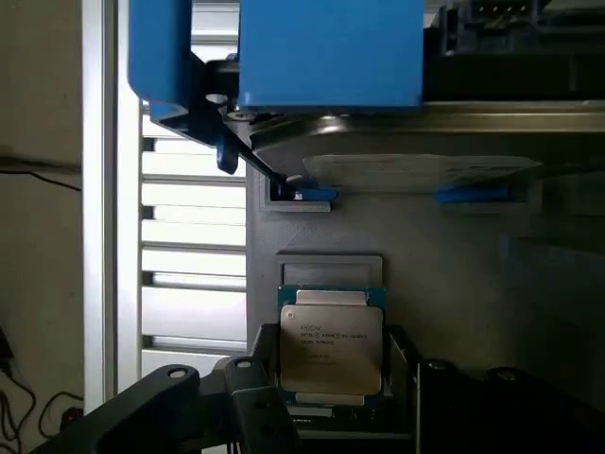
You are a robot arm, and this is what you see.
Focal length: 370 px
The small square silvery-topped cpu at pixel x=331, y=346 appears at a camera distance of 5 in.
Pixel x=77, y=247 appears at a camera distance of 42 in.
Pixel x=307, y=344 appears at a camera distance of 6 in.
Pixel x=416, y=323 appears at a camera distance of 8 in.
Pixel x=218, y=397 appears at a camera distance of 4 in.
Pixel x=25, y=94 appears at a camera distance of 42 in.
